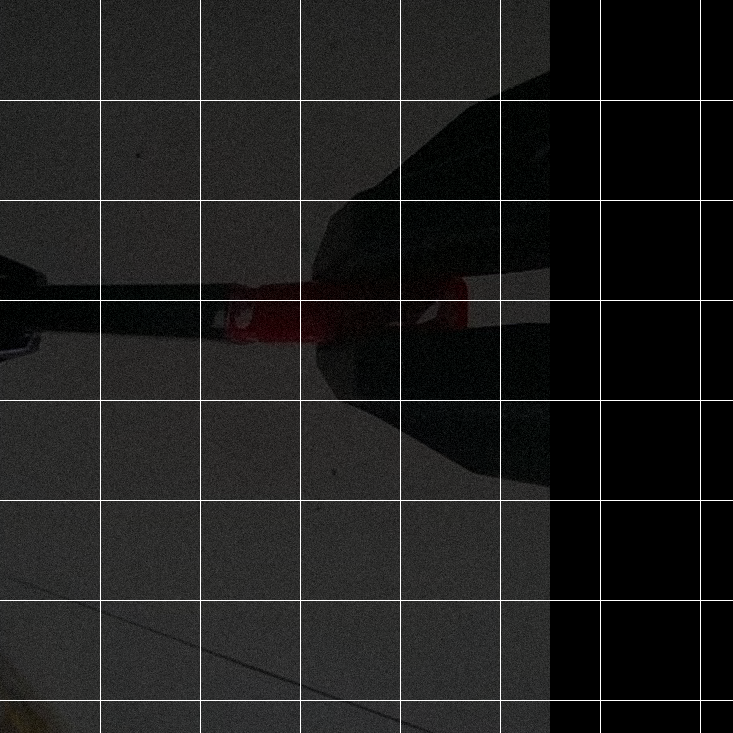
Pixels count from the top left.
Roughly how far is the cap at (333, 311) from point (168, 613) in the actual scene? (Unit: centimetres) roughly 25.9cm
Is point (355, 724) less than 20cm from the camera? no
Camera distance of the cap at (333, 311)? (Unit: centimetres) roughly 9.5cm
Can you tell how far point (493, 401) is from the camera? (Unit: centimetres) roughly 6.1cm
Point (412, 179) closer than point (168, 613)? yes
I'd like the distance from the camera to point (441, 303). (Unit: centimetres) roughly 9.0cm
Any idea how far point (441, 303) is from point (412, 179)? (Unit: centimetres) roughly 2.5cm
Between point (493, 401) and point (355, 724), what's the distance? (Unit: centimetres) roughly 24.4cm
